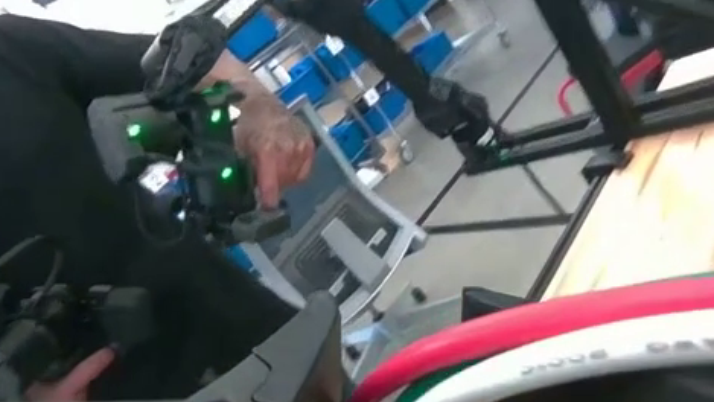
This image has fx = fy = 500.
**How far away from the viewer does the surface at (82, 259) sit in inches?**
I'd estimate 22.1 inches.

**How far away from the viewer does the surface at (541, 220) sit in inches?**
I'd estimate 85.7 inches.

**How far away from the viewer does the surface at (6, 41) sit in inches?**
I'd estimate 23.0 inches.

